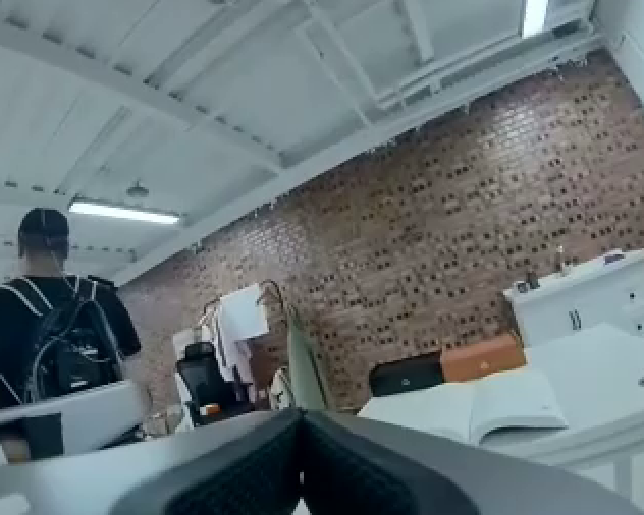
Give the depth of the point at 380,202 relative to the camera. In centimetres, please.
Approximately 276.8 cm
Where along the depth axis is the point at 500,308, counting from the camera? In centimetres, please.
Approximately 226.5 cm
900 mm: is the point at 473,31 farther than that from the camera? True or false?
True
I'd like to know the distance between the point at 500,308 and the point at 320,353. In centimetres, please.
Approximately 169.0 cm
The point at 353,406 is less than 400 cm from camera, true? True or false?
True
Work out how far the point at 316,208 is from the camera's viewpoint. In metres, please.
Approximately 3.060 m
